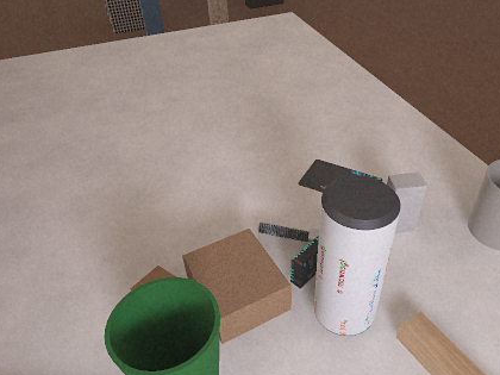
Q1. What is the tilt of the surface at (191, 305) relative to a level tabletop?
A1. 83°.

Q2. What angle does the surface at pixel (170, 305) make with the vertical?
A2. 7°.

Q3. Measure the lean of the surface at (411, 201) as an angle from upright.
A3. 0°.

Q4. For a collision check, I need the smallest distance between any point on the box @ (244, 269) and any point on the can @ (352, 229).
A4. 2.0 centimetres.

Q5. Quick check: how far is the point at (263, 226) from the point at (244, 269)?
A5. 7.6 centimetres.

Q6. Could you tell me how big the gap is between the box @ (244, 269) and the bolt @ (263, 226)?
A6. 2.1 centimetres.

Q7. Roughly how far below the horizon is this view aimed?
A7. 40°.

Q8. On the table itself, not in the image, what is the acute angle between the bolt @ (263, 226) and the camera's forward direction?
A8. 69°.

